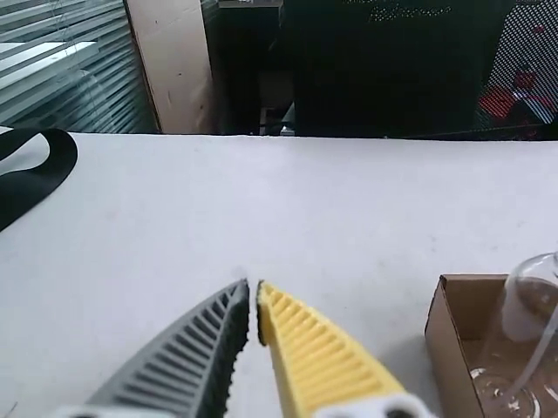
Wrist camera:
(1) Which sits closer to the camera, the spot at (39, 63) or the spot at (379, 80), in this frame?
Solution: the spot at (379, 80)
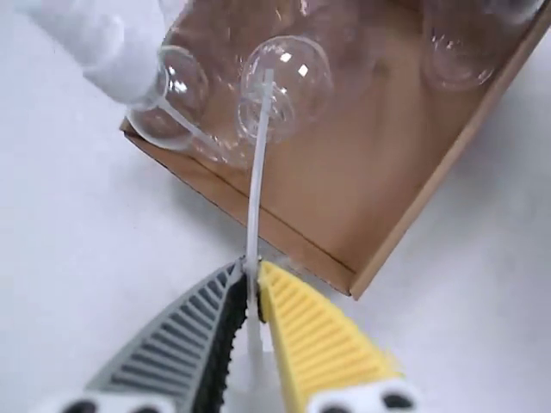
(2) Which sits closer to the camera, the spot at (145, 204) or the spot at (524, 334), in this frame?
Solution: the spot at (524, 334)
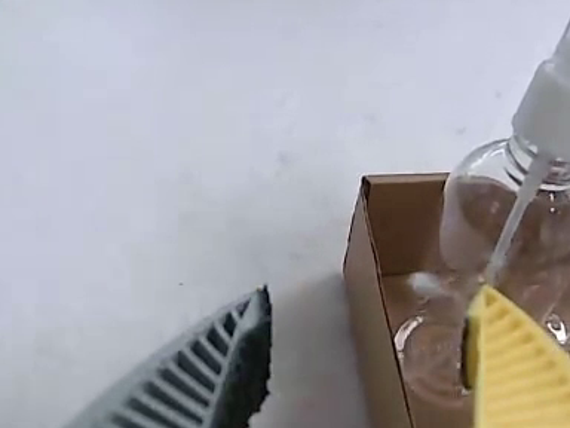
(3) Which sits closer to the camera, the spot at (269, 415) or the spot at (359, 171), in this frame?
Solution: the spot at (269, 415)
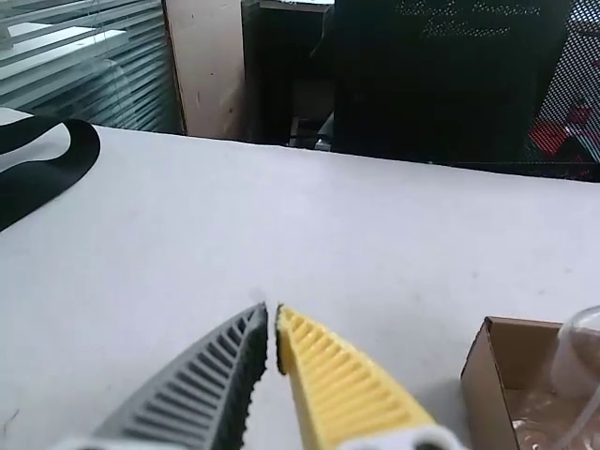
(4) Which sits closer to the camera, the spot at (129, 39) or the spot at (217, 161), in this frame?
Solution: the spot at (217, 161)
